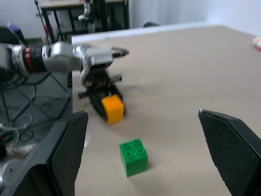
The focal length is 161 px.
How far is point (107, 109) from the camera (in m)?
0.29
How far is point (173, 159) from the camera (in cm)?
23.3
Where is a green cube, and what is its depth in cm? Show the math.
Position in the image: (134, 157)
Edges: (129, 141), (139, 173)
Apparent size = sqrt((139 - 129)^2 + (173 - 141)^2) = 34 px
Actual size: about 4.5 cm
Distance from the camera = focal length * actual size / apparent size = 161 * 4.5 / 34 = 21.3 cm
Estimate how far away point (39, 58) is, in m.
0.33
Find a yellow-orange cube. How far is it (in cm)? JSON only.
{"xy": [113, 108], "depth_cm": 28.8}
